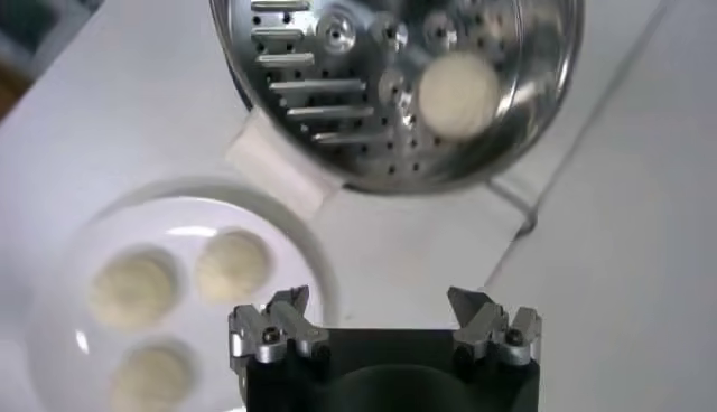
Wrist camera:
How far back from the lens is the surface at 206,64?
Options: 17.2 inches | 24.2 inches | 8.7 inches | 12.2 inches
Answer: 17.2 inches
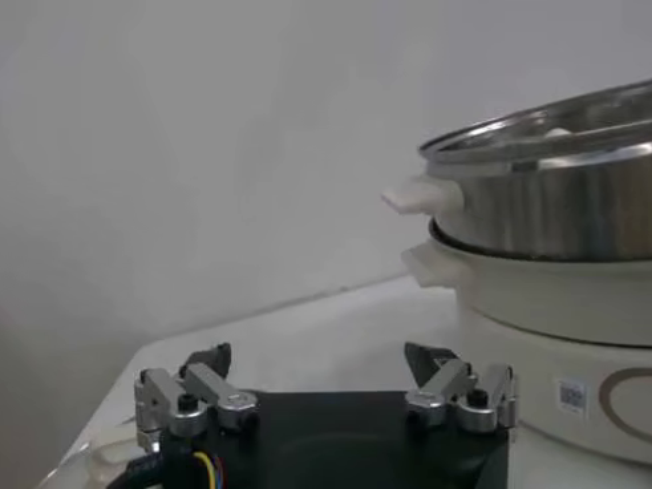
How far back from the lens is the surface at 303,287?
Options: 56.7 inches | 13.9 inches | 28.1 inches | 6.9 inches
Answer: 28.1 inches
